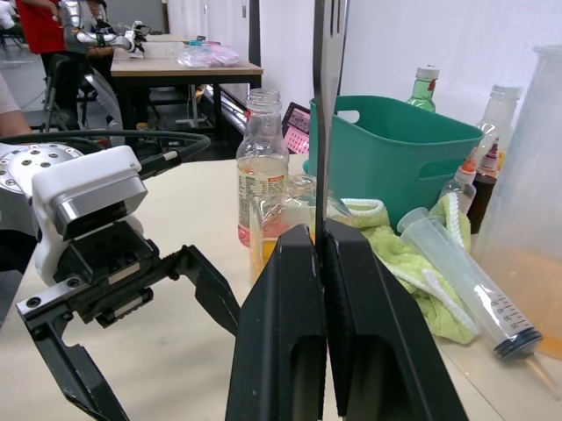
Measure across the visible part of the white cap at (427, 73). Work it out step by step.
Real size: about 3.8 cm
Edge pixels: (416, 73), (438, 73)
Apparent size = 438 - 416 = 22 px
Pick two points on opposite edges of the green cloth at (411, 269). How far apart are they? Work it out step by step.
Real size: about 19.7 cm
Edge pixels: (361, 199), (465, 343)
Apparent size = sqrt((465 - 361)^2 + (343 - 199)^2) = 178 px
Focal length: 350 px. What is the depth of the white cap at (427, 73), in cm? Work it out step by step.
Distance = focal length * real size / apparent size = 350 * 3.8 / 22 = 60.5 cm
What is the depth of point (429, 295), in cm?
34.7
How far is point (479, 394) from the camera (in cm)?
29.2
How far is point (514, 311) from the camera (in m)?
0.32
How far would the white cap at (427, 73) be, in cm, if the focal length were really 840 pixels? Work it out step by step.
Distance = focal length * real size / apparent size = 840 * 3.8 / 22 = 145.1 cm
